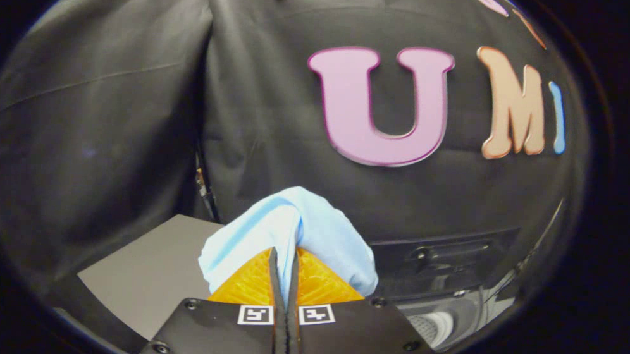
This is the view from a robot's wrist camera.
Hey, which is nearer the camera, the surface at (300, 175) or the grey flat tabletop located at (151, 273)?

the grey flat tabletop located at (151, 273)

Hey, which is nearer the camera, the surface at (253, 70) or the surface at (339, 158)?

the surface at (253, 70)

Hey, which is nearer the camera, the surface at (257, 119) or the surface at (250, 197)?

the surface at (257, 119)

how far away is the surface at (157, 139) from the camera in this shot
Measure in m.

0.335 meters

how far away is the surface at (191, 74) from the camera in this shot
Measure in m.

0.339 meters

How far apart are the grey flat tabletop located at (151, 273) and the surface at (191, 74) in real space, point to point in m?

0.455 meters

Give the 3D distance separating the surface at (250, 197) and the surface at (257, 119). Measure in m.

0.213 meters

